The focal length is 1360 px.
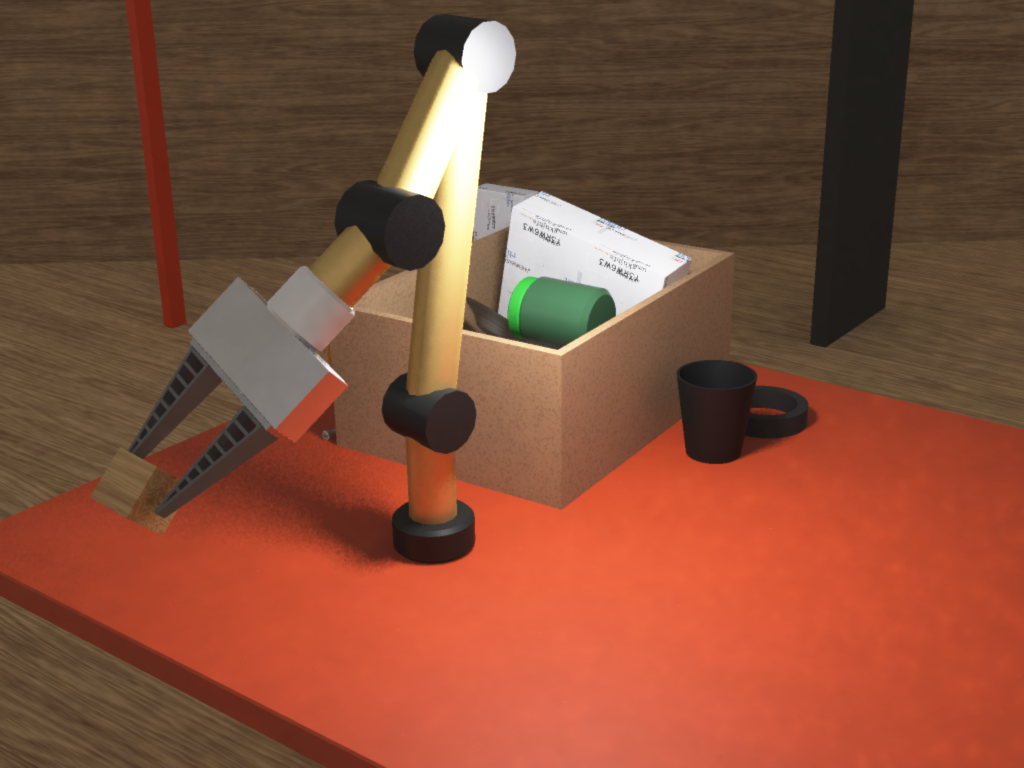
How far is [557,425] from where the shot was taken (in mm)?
1362

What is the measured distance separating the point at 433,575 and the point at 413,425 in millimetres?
146

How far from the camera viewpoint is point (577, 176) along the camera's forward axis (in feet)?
14.32

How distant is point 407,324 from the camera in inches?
56.29

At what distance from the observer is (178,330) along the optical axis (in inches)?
149.76

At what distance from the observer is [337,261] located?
106.9 centimetres

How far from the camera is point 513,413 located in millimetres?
1389

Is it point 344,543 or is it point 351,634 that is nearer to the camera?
point 351,634

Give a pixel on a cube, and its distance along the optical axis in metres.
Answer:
(135,490), 1.062 metres

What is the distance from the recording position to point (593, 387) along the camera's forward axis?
1.40 meters

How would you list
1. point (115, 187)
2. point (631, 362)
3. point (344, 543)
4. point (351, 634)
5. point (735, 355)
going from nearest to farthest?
point (351, 634)
point (344, 543)
point (631, 362)
point (735, 355)
point (115, 187)

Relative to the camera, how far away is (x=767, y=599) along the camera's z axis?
48.40 inches

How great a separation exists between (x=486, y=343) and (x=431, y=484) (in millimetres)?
175

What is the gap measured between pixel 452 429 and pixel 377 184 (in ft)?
0.88

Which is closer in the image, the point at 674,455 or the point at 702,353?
the point at 674,455

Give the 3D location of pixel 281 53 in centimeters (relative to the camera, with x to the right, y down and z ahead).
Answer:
(-71.0, -101.8, 418.8)

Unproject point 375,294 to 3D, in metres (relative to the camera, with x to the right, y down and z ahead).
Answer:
(-0.154, -0.101, 1.537)

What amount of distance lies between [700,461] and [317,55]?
3.02 meters
